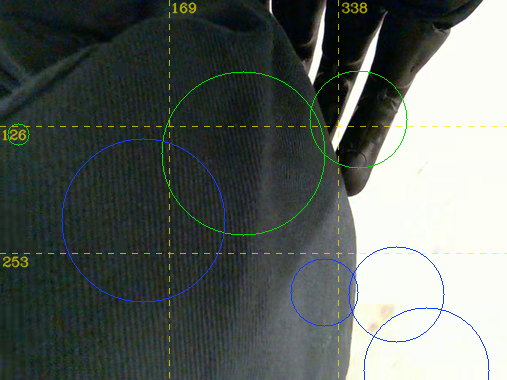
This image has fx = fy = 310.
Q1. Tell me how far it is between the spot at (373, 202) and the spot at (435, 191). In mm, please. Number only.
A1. 94

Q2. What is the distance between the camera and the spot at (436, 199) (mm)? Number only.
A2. 463

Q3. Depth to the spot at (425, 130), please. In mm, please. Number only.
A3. 484

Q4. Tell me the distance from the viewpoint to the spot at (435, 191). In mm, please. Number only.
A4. 465

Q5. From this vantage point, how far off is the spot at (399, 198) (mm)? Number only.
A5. 467

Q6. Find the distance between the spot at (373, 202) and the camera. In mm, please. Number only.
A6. 468

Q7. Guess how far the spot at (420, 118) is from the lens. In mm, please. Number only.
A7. 488

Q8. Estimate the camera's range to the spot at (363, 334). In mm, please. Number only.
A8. 434

